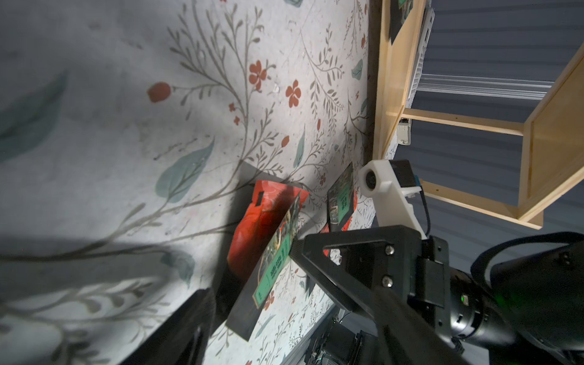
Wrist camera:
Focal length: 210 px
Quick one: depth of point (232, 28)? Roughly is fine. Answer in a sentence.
Point (232, 28) sits 3 in from the camera.
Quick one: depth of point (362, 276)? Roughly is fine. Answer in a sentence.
Point (362, 276) sits 7 in from the camera.
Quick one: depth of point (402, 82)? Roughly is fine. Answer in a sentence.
Point (402, 82) sits 14 in from the camera.
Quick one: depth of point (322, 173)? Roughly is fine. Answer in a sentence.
Point (322, 173) sits 9 in from the camera.
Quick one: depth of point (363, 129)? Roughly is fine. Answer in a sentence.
Point (363, 129) sits 12 in from the camera.
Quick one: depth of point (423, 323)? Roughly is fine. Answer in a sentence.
Point (423, 323) sits 3 in from the camera.
